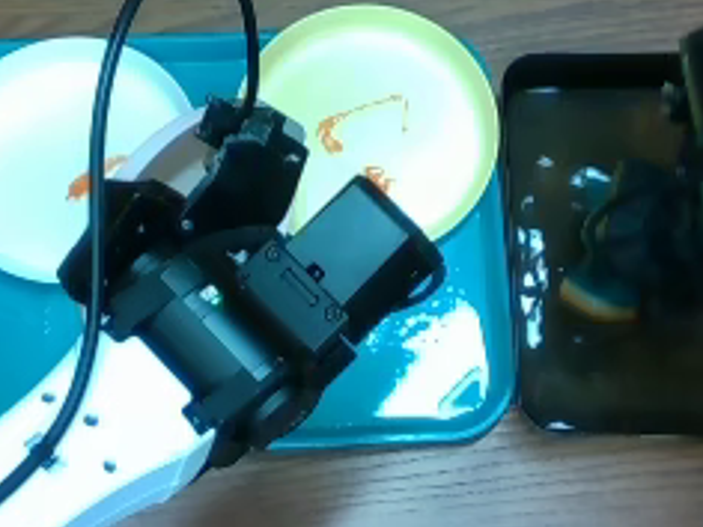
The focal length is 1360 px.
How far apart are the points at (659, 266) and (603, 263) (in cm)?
3.3
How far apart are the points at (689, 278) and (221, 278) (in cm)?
34.8
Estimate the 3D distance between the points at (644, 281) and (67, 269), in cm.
33.9
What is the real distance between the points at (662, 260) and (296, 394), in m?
0.332
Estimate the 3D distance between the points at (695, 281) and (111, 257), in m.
0.337
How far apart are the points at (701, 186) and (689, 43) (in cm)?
8.1
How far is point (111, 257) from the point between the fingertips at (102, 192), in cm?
10.6
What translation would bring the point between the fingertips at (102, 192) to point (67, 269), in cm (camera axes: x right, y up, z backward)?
-0.6, -3.8, 9.9
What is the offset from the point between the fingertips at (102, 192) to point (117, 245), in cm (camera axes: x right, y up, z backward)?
1.9, -2.6, 10.1
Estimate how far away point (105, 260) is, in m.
0.657
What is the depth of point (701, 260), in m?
0.742
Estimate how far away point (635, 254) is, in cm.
78.1
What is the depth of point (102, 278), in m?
0.661
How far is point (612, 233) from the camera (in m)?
0.781
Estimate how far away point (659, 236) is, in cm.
77.2
